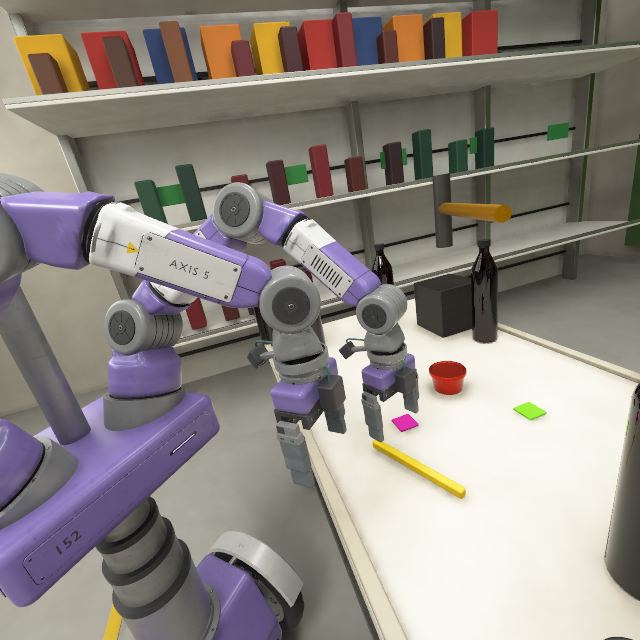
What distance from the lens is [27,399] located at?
296.4 cm

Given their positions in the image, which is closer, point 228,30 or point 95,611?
point 95,611

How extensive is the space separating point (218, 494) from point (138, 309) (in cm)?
138.7

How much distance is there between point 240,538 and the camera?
1030mm

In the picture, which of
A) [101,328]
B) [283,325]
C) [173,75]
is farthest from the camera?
[101,328]

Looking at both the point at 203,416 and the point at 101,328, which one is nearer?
the point at 203,416

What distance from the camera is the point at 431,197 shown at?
2988 mm

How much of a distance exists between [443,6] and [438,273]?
209.8 cm

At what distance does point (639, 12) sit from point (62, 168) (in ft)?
18.584

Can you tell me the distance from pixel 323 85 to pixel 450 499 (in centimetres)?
224.6

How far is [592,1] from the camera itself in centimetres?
282.7

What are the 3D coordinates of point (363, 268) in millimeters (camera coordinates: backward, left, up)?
(-553, -73, 86)

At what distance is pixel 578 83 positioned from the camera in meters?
3.083

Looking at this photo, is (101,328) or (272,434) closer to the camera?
(272,434)

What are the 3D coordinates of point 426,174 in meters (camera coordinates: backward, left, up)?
(-2.360, -0.762, 1.041)

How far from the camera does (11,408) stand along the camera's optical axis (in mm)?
2946

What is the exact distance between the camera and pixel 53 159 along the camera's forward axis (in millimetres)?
2556

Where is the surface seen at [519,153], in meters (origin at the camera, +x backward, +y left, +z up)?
(-3.131, -1.893, 1.580)

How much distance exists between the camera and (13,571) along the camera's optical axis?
42.0 cm

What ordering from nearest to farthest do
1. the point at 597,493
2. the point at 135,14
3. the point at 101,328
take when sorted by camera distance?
the point at 597,493 < the point at 135,14 < the point at 101,328

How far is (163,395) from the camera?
2.187ft

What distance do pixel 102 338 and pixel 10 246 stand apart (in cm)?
321.7

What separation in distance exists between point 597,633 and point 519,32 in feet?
12.988
